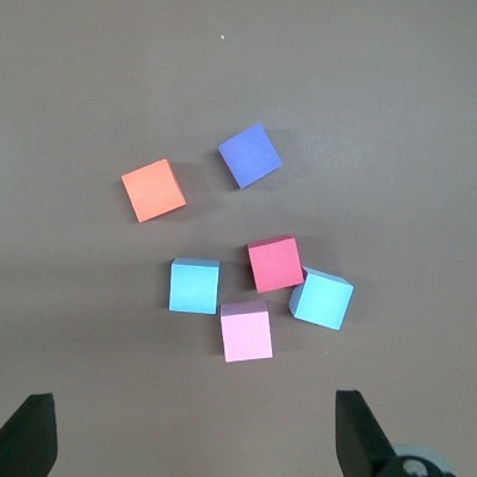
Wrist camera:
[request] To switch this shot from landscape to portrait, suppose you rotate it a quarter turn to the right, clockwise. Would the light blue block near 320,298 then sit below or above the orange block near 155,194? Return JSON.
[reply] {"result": "below"}
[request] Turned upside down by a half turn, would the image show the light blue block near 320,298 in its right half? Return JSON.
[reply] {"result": "no"}
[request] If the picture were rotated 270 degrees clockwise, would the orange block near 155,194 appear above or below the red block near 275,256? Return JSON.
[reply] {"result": "below"}
